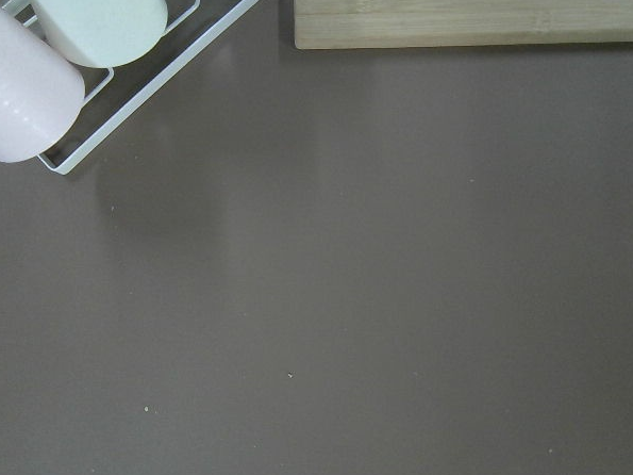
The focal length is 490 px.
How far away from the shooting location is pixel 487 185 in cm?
37.6

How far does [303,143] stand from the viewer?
38.2 cm

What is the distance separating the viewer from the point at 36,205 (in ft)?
1.254

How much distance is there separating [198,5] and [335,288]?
0.244m

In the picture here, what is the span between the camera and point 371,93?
384mm

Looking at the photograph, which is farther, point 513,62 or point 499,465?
point 513,62

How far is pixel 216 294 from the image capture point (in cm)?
37.3

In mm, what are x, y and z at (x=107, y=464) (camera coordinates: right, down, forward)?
(-154, 168, 364)

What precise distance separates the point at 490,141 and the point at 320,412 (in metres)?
0.241

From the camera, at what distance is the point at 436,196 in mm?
376

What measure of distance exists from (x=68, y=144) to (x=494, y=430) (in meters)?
0.386

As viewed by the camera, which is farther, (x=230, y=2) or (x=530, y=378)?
(x=230, y=2)

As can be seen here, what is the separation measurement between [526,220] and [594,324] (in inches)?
3.55

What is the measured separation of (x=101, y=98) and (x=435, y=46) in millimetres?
262

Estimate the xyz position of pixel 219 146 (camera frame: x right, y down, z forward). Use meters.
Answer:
(-0.075, -0.071, 0.383)

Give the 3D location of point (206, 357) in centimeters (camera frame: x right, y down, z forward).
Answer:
(-8.2, 8.9, 36.9)

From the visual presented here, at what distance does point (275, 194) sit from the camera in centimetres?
37.9

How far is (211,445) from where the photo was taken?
36.4 cm

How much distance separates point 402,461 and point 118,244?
266 mm

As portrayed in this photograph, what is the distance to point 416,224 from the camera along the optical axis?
37.5cm
